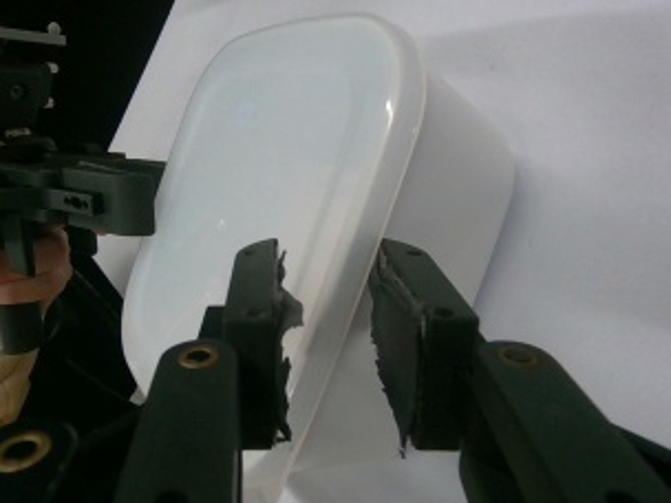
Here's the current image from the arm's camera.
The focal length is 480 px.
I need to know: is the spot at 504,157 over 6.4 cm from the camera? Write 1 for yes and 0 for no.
1
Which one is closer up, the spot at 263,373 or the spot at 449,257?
spot at 263,373
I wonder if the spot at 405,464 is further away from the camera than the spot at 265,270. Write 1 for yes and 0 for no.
1
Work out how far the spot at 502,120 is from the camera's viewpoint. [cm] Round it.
17
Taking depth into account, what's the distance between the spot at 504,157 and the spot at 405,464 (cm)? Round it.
10
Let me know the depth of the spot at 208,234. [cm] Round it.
15
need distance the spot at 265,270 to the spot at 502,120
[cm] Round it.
12
